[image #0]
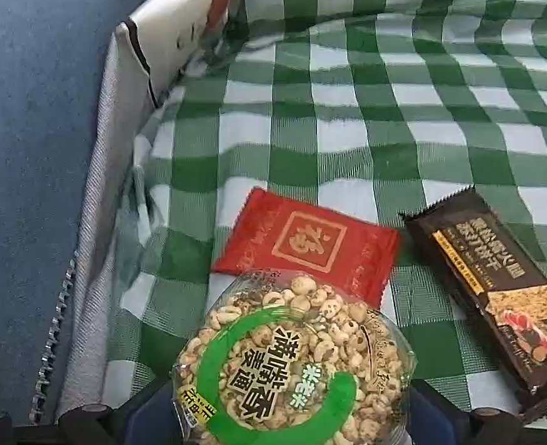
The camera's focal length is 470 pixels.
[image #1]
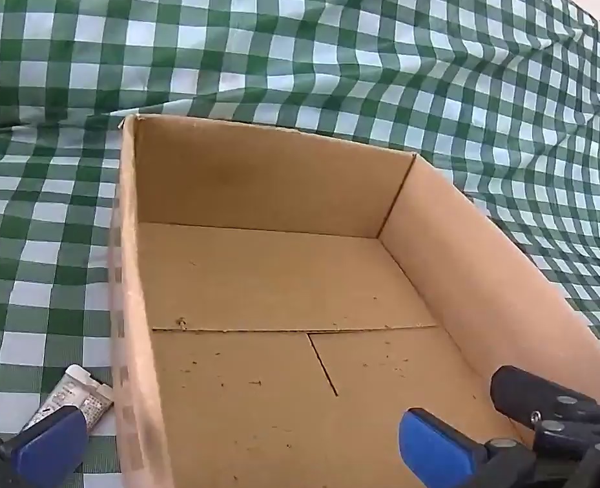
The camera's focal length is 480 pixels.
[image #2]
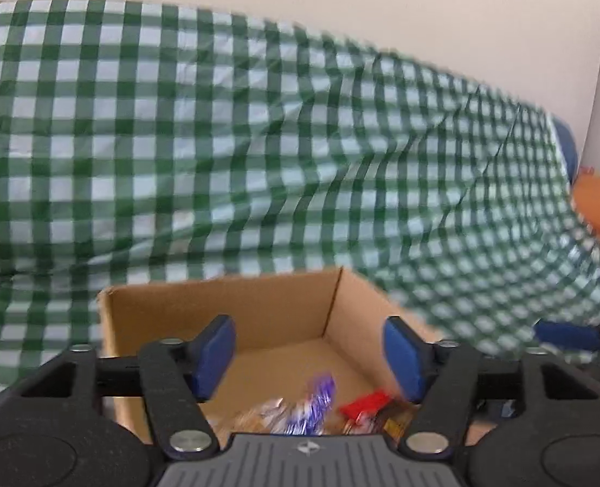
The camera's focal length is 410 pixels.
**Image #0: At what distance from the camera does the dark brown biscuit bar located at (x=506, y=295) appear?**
18.2 centimetres

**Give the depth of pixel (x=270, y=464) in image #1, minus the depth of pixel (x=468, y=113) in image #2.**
-64.1 centimetres

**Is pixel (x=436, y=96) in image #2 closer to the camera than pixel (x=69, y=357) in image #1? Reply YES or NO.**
NO

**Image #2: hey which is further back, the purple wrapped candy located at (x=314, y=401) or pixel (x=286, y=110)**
pixel (x=286, y=110)

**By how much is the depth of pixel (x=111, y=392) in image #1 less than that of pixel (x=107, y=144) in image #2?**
22.7 centimetres

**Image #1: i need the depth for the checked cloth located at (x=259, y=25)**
56.6 centimetres

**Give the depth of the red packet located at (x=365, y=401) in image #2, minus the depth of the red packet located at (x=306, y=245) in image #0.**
19.0 centimetres

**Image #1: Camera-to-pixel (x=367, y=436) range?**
29.7 centimetres

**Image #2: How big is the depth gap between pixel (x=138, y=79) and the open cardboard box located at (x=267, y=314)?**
7.4 centimetres

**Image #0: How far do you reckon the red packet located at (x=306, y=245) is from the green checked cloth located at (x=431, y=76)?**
20.6 centimetres

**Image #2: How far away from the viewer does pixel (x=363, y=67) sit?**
72.8 centimetres

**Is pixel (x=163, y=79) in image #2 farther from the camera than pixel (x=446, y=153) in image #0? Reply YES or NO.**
YES

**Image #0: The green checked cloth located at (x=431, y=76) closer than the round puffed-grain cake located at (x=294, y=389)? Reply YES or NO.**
NO

